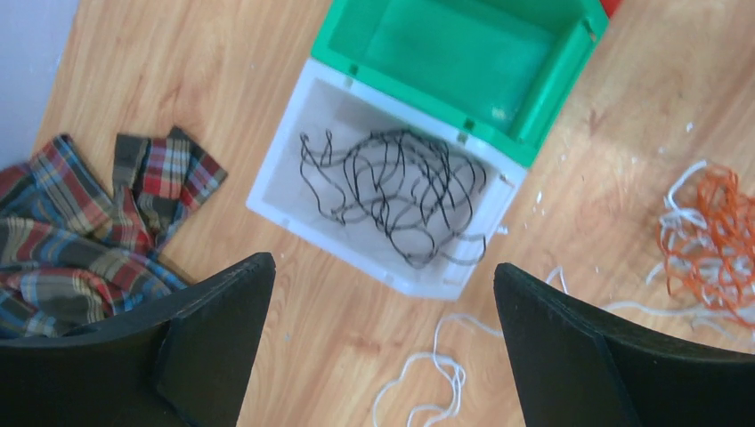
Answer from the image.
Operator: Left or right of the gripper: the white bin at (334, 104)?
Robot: Left.
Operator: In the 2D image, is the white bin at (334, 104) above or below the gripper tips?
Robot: Above.
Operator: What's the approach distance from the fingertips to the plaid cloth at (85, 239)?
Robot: 13.8 cm.
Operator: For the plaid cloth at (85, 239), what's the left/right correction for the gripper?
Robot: 30.0 cm left.
